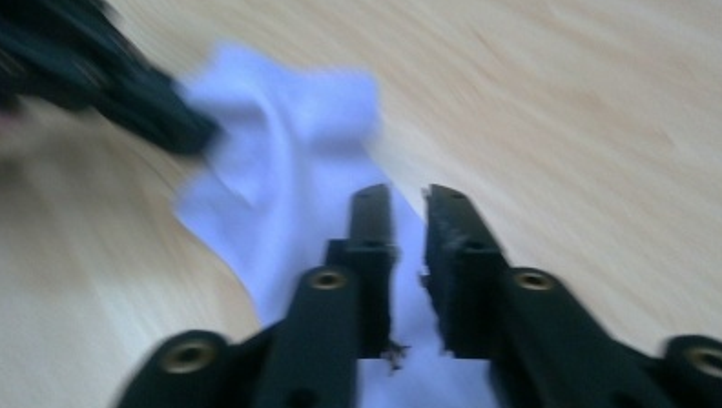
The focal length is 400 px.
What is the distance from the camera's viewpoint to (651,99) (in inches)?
9.08

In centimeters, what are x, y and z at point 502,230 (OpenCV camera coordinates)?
(6.8, 1.3, 19.0)

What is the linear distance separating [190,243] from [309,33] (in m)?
0.176

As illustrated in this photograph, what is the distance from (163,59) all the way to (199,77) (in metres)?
0.039

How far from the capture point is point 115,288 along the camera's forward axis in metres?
0.187

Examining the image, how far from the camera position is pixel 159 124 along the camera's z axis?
7.58 inches

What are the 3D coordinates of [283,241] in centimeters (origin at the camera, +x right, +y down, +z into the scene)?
(-3.5, 1.7, 18.1)

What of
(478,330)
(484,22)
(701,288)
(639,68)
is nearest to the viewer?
(478,330)

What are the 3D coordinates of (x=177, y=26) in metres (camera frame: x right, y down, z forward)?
(-0.140, -0.136, 0.304)

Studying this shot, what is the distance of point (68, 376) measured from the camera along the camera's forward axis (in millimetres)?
167

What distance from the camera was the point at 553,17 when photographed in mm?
281

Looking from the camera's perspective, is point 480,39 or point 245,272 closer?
point 245,272

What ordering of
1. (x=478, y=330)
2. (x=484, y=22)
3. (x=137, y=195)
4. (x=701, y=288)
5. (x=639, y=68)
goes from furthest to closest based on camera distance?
1. (x=484, y=22)
2. (x=639, y=68)
3. (x=137, y=195)
4. (x=701, y=288)
5. (x=478, y=330)

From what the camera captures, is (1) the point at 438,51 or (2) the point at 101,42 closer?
(2) the point at 101,42

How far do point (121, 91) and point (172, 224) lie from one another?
0.222 feet

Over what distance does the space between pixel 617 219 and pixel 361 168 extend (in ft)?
0.422

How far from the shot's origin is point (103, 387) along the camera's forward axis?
0.164m

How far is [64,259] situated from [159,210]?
4.9 centimetres

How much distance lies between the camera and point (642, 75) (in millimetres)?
242

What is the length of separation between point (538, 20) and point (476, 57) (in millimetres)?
63

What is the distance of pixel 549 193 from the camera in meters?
0.200

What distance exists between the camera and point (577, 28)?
0.272 meters
